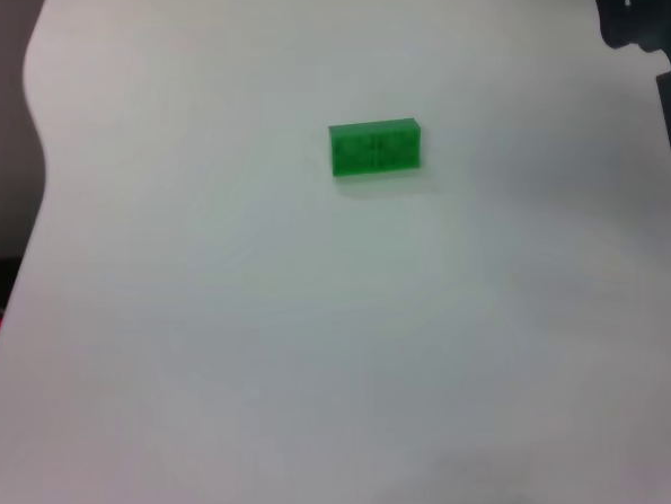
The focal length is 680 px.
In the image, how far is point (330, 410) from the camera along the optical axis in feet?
0.697

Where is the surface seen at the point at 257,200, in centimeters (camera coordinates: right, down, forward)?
(-2.7, -1.8, 23.9)

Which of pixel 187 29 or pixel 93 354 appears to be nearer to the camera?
pixel 93 354

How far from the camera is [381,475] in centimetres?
20.6

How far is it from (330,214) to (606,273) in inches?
3.78

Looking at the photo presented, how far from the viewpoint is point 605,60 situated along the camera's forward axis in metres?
0.268

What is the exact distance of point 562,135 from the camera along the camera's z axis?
0.254 m

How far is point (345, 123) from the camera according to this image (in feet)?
0.827

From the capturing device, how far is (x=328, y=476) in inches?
8.08

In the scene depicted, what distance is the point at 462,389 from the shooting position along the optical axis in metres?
0.217

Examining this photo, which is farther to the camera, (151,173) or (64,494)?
(151,173)

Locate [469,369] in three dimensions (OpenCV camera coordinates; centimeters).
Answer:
(4.3, 3.8, 21.9)

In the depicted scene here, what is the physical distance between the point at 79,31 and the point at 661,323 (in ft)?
0.772

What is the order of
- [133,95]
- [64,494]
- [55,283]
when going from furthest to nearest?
[133,95] > [55,283] > [64,494]

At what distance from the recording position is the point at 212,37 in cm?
26.5

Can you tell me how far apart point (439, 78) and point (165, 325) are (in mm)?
137

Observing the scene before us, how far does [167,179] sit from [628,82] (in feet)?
0.582

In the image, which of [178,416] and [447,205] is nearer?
[178,416]

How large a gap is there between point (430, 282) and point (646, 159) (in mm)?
95

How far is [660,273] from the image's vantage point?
9.25 inches

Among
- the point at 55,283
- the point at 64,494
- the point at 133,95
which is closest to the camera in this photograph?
the point at 64,494

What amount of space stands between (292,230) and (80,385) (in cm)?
8.3

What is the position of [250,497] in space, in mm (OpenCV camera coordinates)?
(-25, 73, 202)
